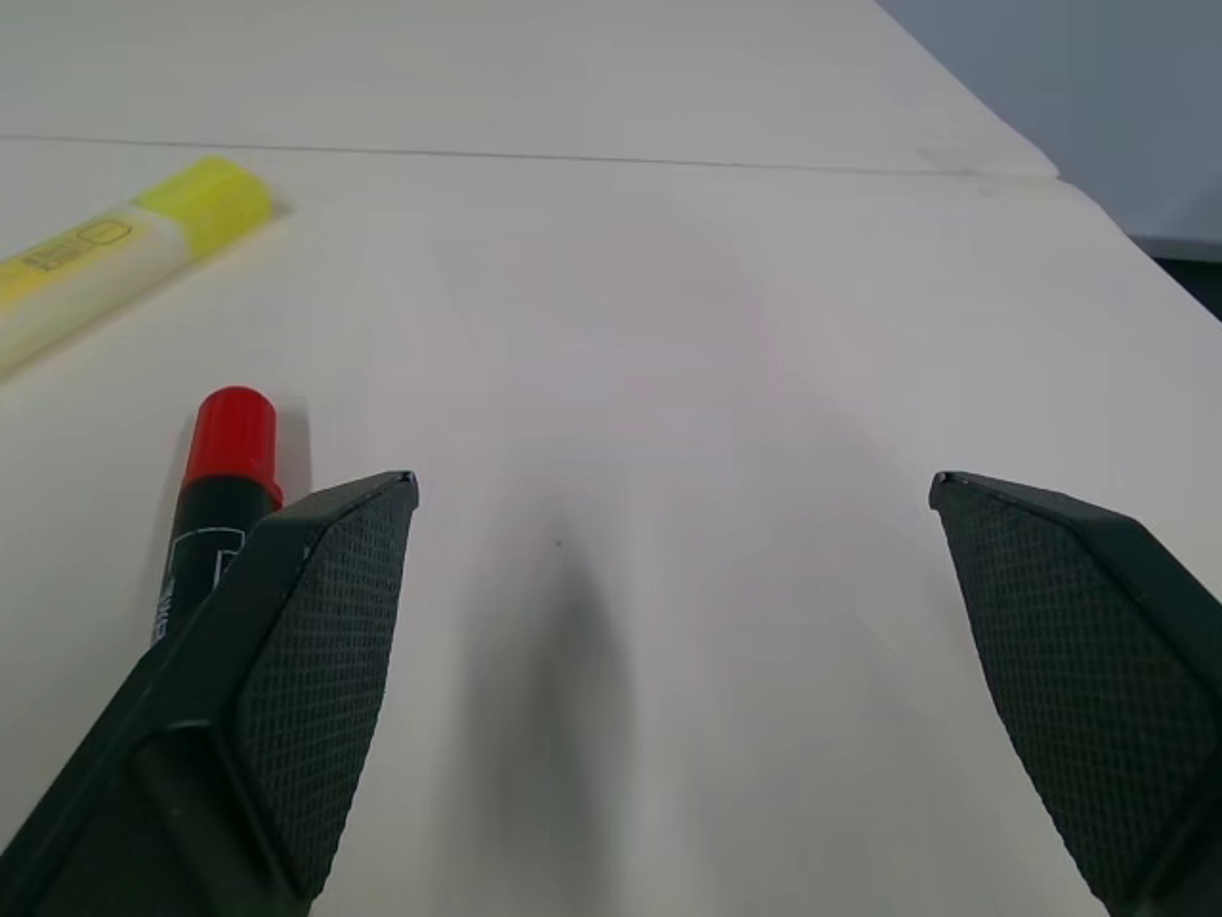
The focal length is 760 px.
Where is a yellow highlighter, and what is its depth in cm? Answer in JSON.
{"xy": [62, 285], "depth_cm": 18.7}
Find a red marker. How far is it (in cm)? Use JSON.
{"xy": [231, 491], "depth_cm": 14.6}
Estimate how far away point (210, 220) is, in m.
0.223
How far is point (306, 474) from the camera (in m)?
0.172
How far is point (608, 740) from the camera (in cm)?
13.3
